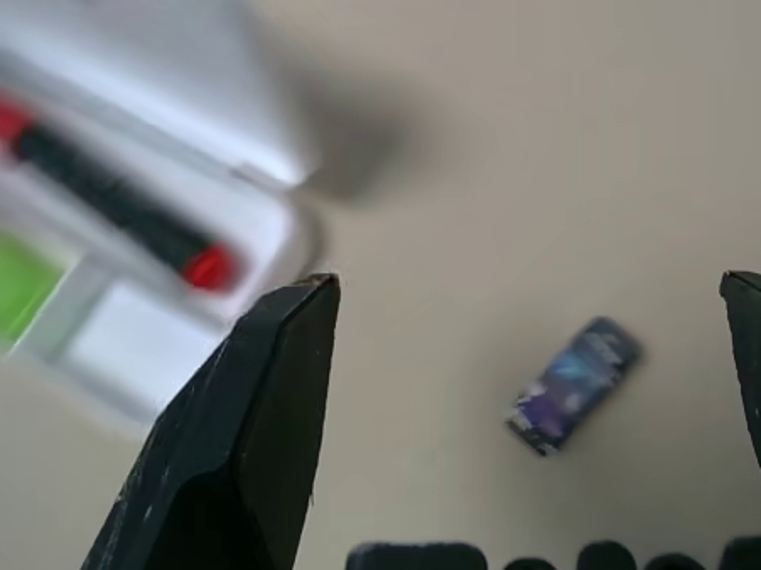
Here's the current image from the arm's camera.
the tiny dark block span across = 0.7 inches
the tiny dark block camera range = 7.4 inches
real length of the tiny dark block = 1.7 inches
